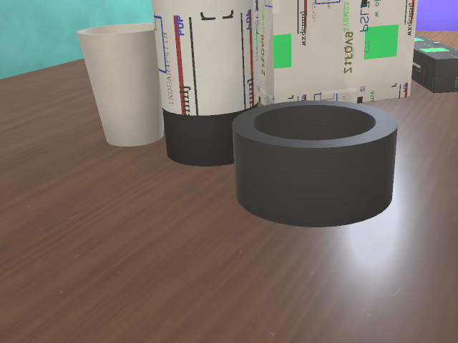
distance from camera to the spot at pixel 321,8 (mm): 489
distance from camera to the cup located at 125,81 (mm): 416
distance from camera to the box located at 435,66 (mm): 549
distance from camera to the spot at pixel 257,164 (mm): 296
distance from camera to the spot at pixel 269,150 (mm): 287
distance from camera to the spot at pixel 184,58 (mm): 363
